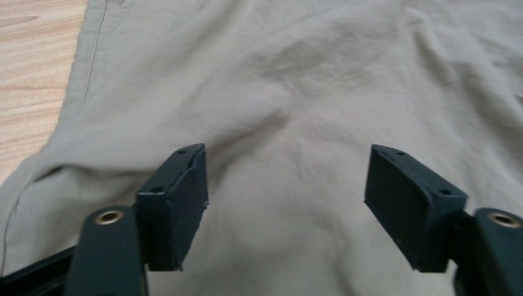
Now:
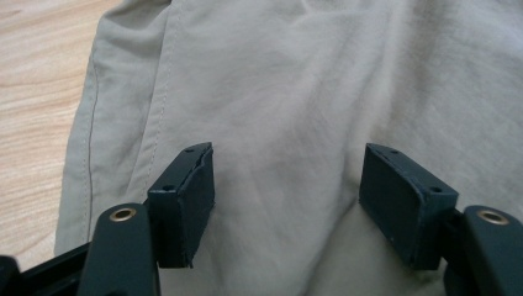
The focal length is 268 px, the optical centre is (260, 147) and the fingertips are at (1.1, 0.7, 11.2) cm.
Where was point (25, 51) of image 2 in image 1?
[46, 56]
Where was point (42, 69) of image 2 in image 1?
[66, 75]
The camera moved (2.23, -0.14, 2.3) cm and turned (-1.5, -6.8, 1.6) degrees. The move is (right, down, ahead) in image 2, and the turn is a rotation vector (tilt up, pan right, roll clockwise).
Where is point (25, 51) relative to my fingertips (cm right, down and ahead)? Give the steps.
Match in image 1: (46, 56)
Lens distortion: small
With the camera's turn undone = (46, 56) rotated by (1.5, 6.8, -1.6) degrees = (90, 61)
Disparity in x = 90 - 25 = 65 px
Pixels from centre = 90 - 260 = -170 px
Depth = (focal length * move right - pixels from centre * move ahead) / disparity = (268 * 2.23 - (-170) * 2.3) / 65 = (597.64 - (-391)) / 65 = 988.64 / 65 = 15.2 cm
Right of the camera: about -13.5 cm
Down from the camera: about -5.5 cm
Offset = (right, down, depth) - fingertips = (-13.5, -5.5, 15.2) - (1.1, 0.7, 11.2) = (-14.6, -6.2, 4.0) cm
If I closed now, would that point be between the fingertips? no
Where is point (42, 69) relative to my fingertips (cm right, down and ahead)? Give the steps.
Match in image 1: (66, 75)
Lens distortion: small
With the camera's turn undone = (66, 75) rotated by (1.5, 6.8, -1.6) degrees = (108, 78)
Disparity in x = 108 - 42 = 66 px
Pixels from centre = 108 - 260 = -152 px
Depth = (focal length * move right - pixels from centre * move ahead) / disparity = (268 * 2.23 - (-152) * 2.3) / 66 = (597.64 - (-349.6)) / 66 = 947.24 / 66 = 14.4 cm
Right of the camera = (x - centre x) * depth / focal length = (42 - 260) * 14.4 / 268 = -11.7 cm
Down from the camera = (y - centre y) * depth / focal length = (69 - 147) * 14.4 / 268 = -4.2 cm
Offset = (right, down, depth) - fingertips = (-11.7, -4.2, 14.4) - (1.1, 0.7, 11.2) = (-12.8, -4.9, 3.2) cm
If I closed now, would that point be between the fingertips? no
